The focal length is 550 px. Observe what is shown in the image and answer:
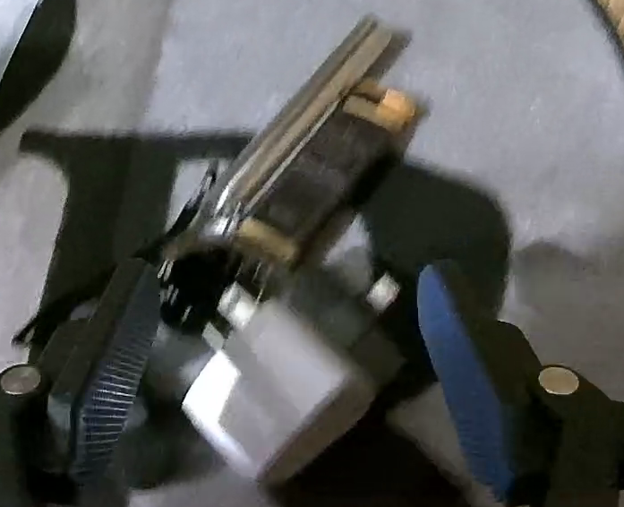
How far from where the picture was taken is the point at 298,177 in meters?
0.18

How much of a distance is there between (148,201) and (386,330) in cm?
9.2

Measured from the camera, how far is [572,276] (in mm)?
165

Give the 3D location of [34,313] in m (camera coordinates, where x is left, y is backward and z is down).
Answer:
(0.092, -0.170, 0.024)

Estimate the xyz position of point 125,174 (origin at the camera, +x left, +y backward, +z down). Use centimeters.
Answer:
(6.8, -19.3, -2.8)

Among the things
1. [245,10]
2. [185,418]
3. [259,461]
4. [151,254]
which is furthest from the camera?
[245,10]

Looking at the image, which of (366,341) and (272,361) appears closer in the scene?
(272,361)

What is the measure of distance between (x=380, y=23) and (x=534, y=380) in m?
0.17

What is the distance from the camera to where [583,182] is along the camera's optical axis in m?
0.18

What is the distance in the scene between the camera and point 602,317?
15.7cm

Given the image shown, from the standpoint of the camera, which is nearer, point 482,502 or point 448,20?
point 482,502

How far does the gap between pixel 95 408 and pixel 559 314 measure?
13.6 cm

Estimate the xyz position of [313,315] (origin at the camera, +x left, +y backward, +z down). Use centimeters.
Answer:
(-0.1, -15.9, 1.8)

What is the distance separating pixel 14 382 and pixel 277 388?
6.2 centimetres

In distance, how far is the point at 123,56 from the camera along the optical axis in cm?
21.9

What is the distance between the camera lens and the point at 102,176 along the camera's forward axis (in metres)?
0.19

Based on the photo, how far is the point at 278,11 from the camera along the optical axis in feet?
0.74

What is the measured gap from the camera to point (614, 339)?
6.03 inches

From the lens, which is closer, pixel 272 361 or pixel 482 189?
pixel 272 361

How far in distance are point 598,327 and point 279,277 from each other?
0.330ft

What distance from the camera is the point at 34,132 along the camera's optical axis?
0.666 ft

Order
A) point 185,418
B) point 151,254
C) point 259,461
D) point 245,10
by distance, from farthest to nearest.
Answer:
1. point 245,10
2. point 151,254
3. point 185,418
4. point 259,461
